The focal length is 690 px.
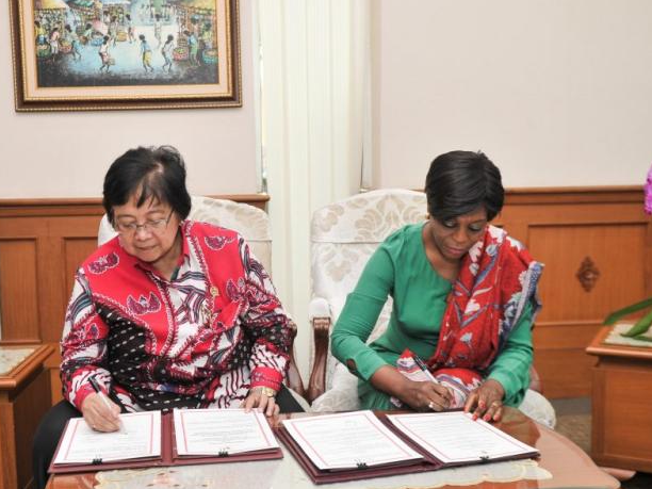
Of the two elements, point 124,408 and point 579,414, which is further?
point 579,414

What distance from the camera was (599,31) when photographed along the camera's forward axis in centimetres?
352

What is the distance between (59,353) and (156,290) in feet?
5.85

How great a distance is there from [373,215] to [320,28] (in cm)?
120

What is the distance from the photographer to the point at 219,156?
130 inches

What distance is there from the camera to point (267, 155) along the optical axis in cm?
344

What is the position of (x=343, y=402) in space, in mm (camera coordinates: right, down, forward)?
(52, 472, 2061)

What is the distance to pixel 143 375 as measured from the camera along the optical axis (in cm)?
175

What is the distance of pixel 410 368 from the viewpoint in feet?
5.91

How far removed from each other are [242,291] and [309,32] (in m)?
1.94

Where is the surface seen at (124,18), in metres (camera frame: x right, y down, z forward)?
(-0.93, -1.05, 3.14)

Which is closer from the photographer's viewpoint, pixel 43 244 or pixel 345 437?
pixel 345 437

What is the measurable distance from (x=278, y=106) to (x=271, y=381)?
1.95 m

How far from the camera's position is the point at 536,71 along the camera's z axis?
3490 millimetres

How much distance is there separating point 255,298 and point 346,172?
1725 mm

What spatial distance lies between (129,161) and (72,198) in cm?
166

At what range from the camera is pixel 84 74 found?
3.16 metres

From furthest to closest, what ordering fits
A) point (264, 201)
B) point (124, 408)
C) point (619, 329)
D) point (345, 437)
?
point (264, 201), point (619, 329), point (124, 408), point (345, 437)

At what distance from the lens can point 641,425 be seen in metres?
2.51

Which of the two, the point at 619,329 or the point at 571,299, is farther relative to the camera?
the point at 571,299

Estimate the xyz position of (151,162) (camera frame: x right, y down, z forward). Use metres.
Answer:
(-0.43, -0.20, 1.69)

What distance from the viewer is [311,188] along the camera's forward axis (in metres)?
3.50

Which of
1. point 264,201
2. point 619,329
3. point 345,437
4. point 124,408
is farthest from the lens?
point 264,201
